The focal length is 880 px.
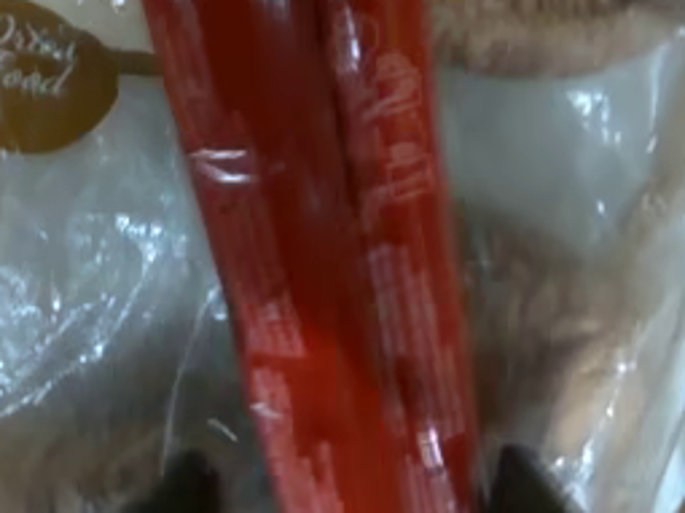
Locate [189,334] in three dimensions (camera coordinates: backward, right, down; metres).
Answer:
(-0.103, -0.018, 0.009)

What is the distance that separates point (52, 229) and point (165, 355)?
2.0cm

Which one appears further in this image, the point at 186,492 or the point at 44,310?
the point at 44,310

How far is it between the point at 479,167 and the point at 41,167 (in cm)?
5.0

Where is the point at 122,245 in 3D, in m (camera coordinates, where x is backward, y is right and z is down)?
(-0.102, -0.026, -0.001)

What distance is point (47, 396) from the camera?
109 mm

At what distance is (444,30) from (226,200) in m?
0.028

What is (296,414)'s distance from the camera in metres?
0.087

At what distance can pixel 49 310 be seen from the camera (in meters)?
0.106

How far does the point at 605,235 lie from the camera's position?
9.4 cm

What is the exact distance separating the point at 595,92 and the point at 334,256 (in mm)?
32

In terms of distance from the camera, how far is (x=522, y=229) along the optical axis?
9.4 centimetres

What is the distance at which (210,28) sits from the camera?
0.076m

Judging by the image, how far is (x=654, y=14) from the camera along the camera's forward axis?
84 mm

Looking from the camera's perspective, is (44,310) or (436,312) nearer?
(436,312)

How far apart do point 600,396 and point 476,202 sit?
0.026 m

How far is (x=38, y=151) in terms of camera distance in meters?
0.100

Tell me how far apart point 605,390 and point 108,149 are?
6.2 centimetres

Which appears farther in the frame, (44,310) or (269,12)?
(44,310)

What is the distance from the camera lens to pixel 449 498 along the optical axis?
0.290ft

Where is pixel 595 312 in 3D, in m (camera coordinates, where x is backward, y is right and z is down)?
(-0.096, 0.027, 0.006)
